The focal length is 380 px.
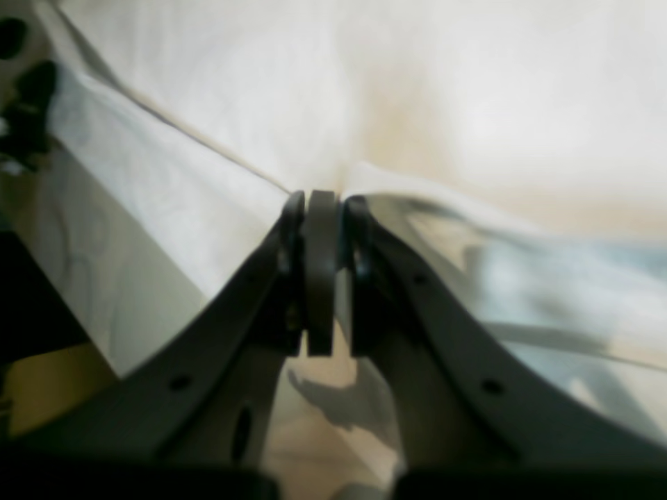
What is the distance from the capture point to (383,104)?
0.564 feet

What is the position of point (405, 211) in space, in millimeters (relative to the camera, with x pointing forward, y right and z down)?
(169, 32, -17)

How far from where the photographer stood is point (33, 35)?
0.42 meters

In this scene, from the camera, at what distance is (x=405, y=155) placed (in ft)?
0.55

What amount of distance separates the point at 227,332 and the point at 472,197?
117 mm

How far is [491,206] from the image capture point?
0.15m

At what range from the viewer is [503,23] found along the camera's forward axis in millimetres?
140

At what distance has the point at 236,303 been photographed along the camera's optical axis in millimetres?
76

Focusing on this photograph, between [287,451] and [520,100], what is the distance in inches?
8.45

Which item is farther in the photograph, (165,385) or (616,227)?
(616,227)

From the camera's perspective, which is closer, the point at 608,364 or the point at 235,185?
the point at 608,364

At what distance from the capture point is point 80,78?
353 millimetres

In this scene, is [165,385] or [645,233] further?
[645,233]

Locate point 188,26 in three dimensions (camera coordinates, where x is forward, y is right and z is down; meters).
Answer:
(0.256, -0.098, -0.151)

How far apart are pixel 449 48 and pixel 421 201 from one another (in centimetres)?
6.2

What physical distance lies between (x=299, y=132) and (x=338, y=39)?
48mm

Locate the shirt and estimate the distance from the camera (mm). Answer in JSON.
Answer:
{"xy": [376, 112], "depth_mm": 175}

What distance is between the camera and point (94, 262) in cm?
35.9
